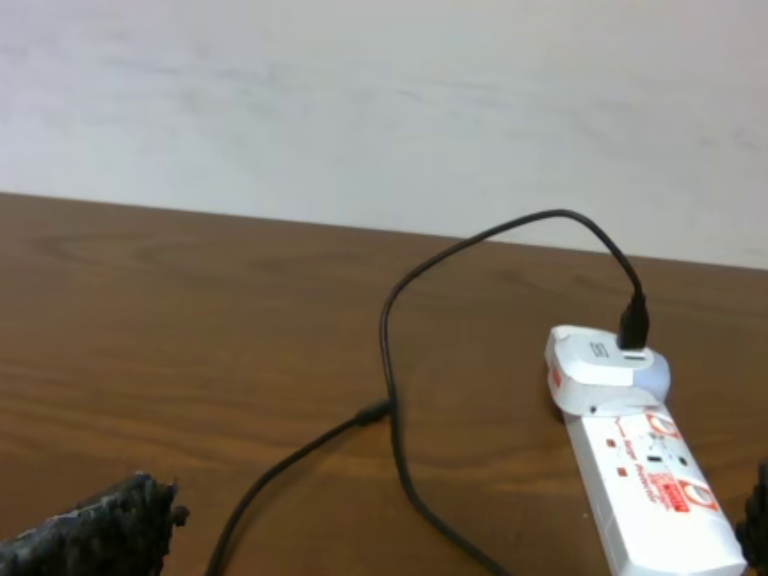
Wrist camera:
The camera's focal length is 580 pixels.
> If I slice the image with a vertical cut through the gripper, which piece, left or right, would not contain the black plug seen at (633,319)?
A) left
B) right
A
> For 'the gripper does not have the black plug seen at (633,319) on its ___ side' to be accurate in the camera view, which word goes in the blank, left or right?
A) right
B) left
B
